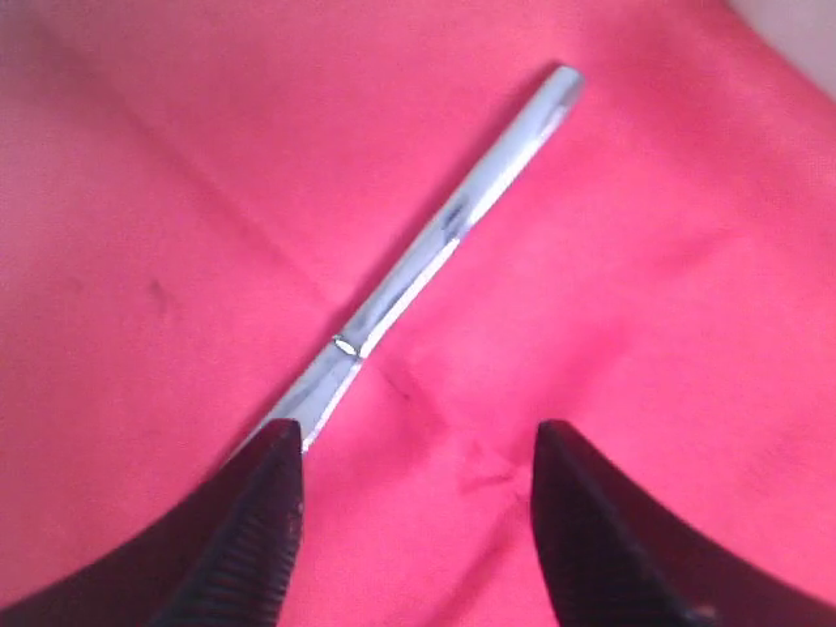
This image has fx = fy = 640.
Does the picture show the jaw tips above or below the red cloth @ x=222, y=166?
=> Below.
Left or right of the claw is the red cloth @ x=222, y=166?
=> Left.
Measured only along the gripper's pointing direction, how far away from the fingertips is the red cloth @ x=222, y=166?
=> About 10.2 centimeters.
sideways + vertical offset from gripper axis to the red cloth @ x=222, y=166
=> Left: 6.1 centimeters and up: 3.9 centimeters.
